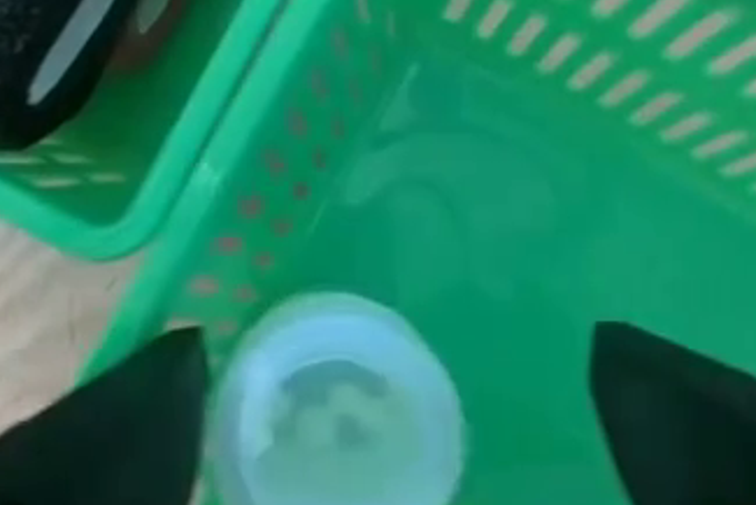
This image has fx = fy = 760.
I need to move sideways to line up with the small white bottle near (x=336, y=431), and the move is 0.4 inches to the left.
